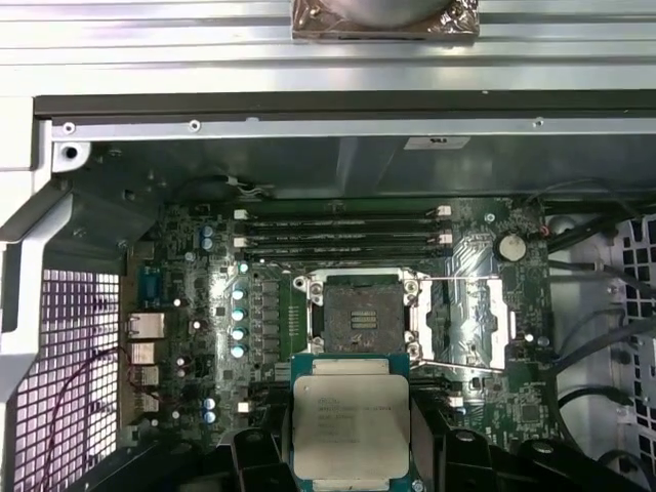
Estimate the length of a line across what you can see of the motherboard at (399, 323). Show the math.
Physical size ≈ 30.2 cm
Edges: (129, 323), (551, 323)
Size in pixels = 551 − 129 = 422 px
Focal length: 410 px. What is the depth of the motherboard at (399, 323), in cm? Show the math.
Distance = focal length × physical size / size in pixels = 410 × 30.2 / 422 = 29.3 cm
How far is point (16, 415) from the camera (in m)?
0.154
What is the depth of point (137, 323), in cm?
27.1
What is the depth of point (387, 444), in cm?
14.8
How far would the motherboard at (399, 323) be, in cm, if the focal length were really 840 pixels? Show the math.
Distance = focal length × physical size / size in pixels = 840 × 30.2 / 422 = 60.1 cm
